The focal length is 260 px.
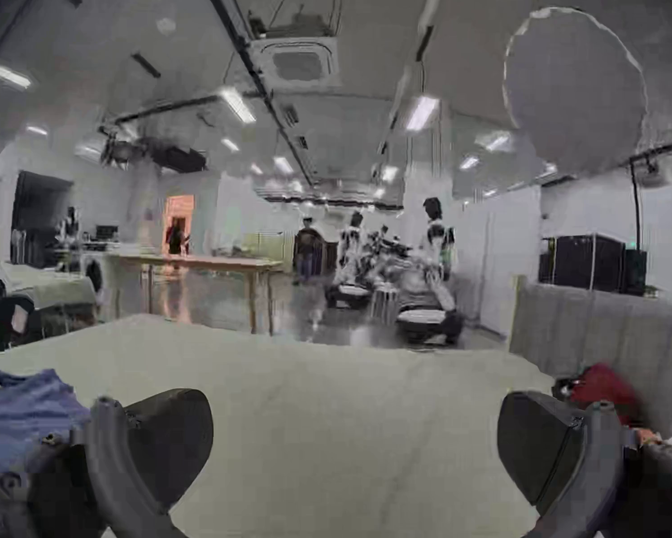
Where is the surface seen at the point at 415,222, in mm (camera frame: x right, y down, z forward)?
(1883, -1130, 5831)

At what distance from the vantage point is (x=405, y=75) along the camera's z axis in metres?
3.797

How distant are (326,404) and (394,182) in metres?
7.719

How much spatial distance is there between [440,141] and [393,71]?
7.289 feet

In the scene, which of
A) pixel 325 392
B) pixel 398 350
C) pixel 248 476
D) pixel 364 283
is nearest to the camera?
pixel 248 476

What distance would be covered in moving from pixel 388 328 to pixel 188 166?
23.217 ft

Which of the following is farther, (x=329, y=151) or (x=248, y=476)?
(x=329, y=151)

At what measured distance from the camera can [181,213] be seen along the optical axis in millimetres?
6807

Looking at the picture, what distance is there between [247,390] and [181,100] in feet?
19.597

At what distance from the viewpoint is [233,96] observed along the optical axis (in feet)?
11.498

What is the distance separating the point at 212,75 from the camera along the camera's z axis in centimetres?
342.3

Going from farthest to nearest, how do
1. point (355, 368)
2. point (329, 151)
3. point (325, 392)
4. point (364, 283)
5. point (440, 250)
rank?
point (329, 151) > point (364, 283) > point (440, 250) > point (355, 368) > point (325, 392)

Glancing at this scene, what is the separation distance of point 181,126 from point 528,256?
9.019 m

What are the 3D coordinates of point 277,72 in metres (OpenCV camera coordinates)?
(-0.853, -2.655, 2.744)

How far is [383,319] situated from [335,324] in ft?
2.444

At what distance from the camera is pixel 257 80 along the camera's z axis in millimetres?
3343

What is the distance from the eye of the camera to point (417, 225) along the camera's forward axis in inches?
228.55

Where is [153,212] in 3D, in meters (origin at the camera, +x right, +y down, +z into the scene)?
(-5.718, -1.742, 6.553)

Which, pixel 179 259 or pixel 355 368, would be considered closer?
pixel 355 368

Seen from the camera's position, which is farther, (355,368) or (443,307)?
(443,307)

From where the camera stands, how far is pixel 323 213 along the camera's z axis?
782.2 centimetres

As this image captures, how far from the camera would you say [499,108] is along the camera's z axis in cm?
454.3

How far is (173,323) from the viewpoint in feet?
3.753
